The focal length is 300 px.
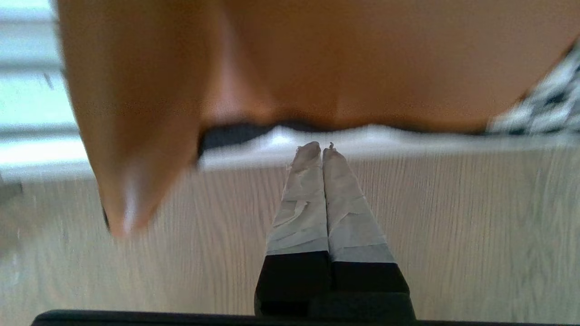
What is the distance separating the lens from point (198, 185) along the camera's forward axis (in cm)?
28.0

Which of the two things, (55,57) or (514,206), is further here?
(514,206)

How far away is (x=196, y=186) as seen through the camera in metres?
0.28

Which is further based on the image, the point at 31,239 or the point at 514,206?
the point at 514,206

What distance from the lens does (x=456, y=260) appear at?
361 mm

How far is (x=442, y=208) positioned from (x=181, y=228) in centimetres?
28.5

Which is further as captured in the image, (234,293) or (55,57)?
(234,293)

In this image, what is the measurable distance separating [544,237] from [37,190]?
56.2 centimetres

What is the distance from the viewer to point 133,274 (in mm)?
292

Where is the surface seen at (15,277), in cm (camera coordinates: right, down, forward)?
(-25.6, 10.3, 27.3)

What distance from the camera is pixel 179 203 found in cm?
28.0

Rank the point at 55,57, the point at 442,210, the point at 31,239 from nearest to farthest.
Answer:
the point at 55,57
the point at 31,239
the point at 442,210

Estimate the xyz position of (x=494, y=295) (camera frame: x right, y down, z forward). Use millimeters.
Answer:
(269, 171, 387)

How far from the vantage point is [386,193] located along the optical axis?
319mm

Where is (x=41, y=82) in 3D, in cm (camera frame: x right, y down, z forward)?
(-15.1, -5.1, 17.8)

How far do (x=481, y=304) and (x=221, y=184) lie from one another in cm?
37.4

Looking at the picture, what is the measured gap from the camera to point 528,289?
15.56 inches

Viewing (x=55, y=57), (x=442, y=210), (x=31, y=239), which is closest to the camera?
(x=55, y=57)

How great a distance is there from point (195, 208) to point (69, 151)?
11.9 cm

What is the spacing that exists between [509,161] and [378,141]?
0.701ft

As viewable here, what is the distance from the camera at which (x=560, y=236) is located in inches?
14.95

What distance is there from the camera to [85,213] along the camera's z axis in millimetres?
267

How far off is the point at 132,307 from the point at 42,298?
8.0cm
